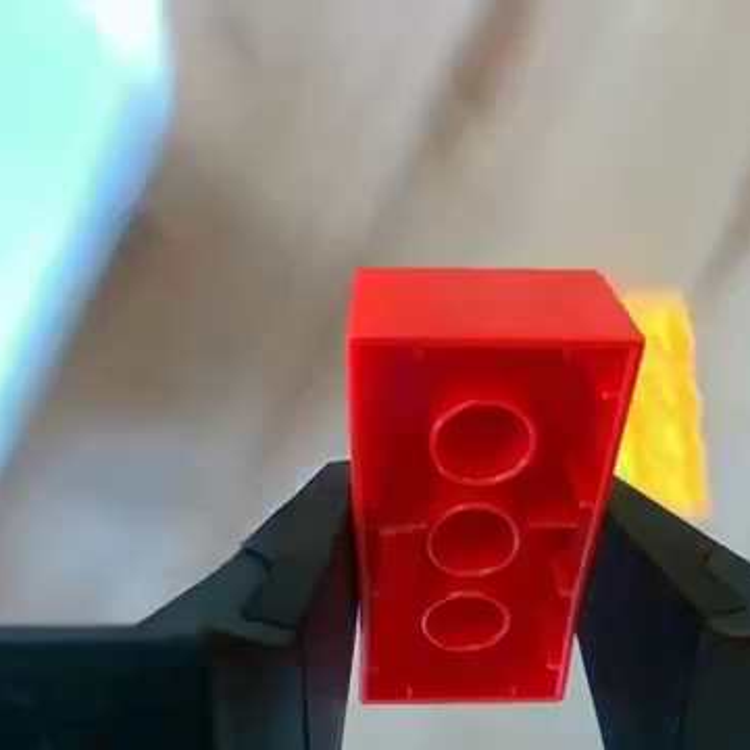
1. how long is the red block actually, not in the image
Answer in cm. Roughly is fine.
about 6 centimetres
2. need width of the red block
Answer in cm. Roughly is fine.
about 3 centimetres
